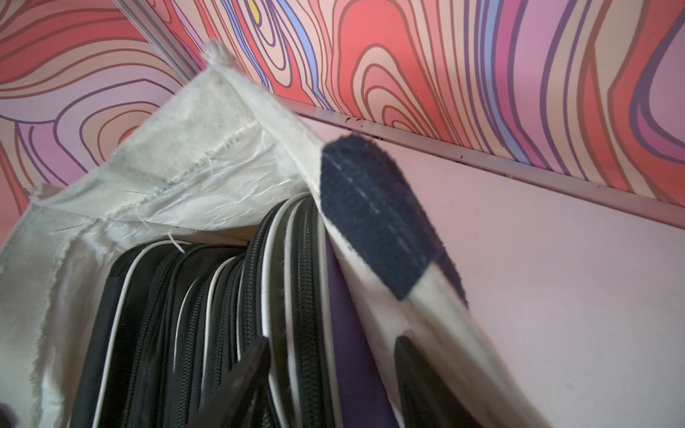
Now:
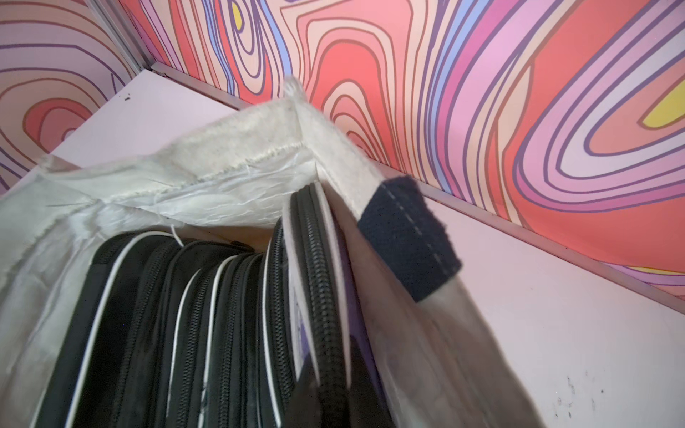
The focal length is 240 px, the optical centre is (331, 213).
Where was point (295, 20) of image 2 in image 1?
out of view
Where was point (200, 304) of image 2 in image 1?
[197, 309]
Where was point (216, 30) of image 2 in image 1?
[240, 30]
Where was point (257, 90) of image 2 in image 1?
[287, 82]
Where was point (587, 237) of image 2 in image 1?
out of view
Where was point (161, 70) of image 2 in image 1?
hidden
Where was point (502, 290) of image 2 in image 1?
[615, 294]
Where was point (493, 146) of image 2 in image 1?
[590, 86]
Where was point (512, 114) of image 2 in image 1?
[620, 30]
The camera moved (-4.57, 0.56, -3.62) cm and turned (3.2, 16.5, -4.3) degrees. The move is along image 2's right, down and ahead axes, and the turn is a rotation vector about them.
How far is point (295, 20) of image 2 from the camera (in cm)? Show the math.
Match in image 1: out of view, so can't triangulate
Estimated depth ≈ 30.4 cm
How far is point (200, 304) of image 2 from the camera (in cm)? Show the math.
Match in image 1: (197, 309)
Lens distortion: small, but non-square pixels can throw off triangulation
Estimated depth ≈ 15.6 cm
